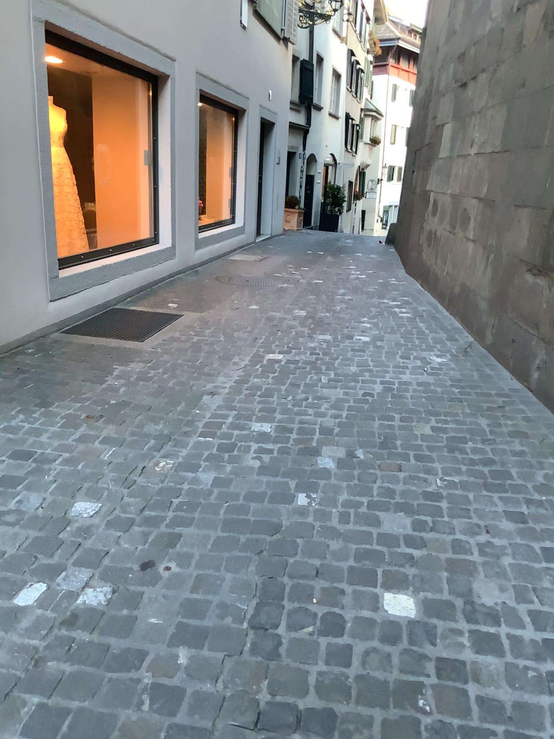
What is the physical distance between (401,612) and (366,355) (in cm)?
257

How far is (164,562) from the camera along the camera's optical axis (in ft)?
6.55

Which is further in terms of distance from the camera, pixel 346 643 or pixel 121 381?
pixel 121 381

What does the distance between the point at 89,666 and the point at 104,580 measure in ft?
1.11

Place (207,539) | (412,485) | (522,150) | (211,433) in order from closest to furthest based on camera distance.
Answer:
1. (207,539)
2. (412,485)
3. (211,433)
4. (522,150)

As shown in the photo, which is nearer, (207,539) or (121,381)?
(207,539)

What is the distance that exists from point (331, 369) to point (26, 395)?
1.81 meters

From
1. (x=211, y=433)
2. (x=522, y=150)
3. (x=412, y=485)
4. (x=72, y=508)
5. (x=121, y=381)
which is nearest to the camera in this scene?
(x=72, y=508)

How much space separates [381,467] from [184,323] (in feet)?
8.89

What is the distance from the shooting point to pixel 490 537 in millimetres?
2131

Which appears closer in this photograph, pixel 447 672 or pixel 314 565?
pixel 447 672

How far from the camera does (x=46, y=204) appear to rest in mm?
4113

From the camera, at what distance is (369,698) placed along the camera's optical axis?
1495mm

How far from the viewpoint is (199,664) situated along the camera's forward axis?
159cm

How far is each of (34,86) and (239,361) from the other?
214 cm

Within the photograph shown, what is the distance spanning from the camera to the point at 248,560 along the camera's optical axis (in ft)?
6.60

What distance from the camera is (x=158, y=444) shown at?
2.83m

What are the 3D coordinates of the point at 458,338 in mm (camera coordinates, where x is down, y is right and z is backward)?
(-183, 1414, -4742)

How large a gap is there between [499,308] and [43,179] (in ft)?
10.4

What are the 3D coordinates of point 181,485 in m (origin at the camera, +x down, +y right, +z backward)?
(0.50, -0.38, -2.50)

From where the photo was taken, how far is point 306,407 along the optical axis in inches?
130

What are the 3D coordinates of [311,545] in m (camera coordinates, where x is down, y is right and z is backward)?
(0.63, 0.12, -2.09)

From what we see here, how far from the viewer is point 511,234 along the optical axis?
13.6 ft
